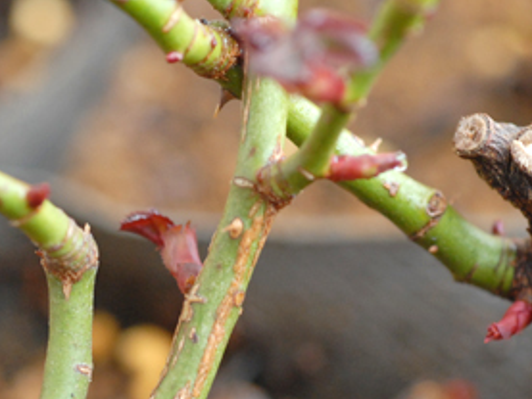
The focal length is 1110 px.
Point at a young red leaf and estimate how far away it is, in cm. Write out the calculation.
Position in the image: (308, 52)
Endpoints: (244, 45), (375, 58)
Apparent size = √((375 − 244)² + (58 − 45)²) = 132 px
True size ≈ 1.4 cm
Depth = focal length × true size / apparent size = 1110 × 1.4 / 132 = 11.8 cm
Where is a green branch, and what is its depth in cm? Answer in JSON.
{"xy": [210, 286], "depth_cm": 15.5}
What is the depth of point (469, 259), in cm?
16.6
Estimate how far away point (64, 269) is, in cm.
15.2
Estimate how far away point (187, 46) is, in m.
0.150
